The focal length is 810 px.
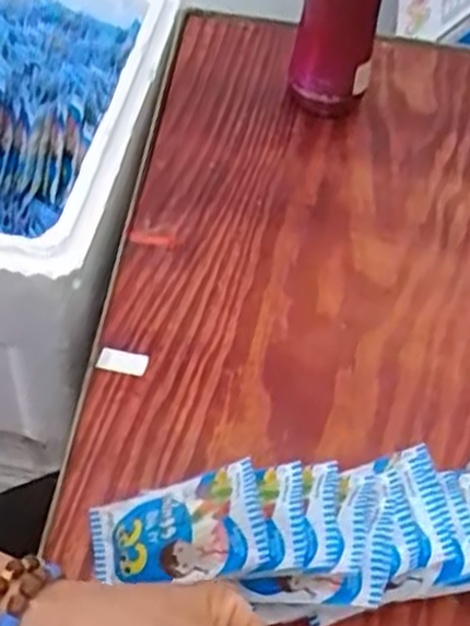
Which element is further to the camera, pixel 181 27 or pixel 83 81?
pixel 181 27

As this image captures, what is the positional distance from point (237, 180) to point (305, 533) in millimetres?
334

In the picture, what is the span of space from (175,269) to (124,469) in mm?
177

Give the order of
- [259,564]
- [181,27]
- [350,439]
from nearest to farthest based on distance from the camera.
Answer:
1. [259,564]
2. [350,439]
3. [181,27]

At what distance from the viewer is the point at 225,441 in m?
0.516

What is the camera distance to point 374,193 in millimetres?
699

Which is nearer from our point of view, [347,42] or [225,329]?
[225,329]

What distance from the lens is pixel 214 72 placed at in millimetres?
770

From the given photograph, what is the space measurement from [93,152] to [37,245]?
13.5 cm

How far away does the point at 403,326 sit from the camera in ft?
1.943

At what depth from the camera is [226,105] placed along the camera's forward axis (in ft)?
2.460

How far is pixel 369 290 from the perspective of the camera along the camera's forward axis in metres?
0.615

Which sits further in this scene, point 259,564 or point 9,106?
point 9,106

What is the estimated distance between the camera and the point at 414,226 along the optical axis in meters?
0.686

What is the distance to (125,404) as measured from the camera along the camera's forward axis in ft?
1.732

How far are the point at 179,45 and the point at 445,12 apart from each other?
28.4cm

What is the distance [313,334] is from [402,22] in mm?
476

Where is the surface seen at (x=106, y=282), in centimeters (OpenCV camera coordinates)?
(-9.3, -2.1, 60.0)

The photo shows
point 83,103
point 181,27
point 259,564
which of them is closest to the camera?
point 259,564

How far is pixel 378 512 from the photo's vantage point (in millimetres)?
431

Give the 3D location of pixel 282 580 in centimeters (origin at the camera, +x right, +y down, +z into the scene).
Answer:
(2.6, 14.4, 42.3)

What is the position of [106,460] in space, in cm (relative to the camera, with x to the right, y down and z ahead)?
(-8.0, 9.2, 49.7)

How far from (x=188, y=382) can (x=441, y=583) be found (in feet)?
0.701
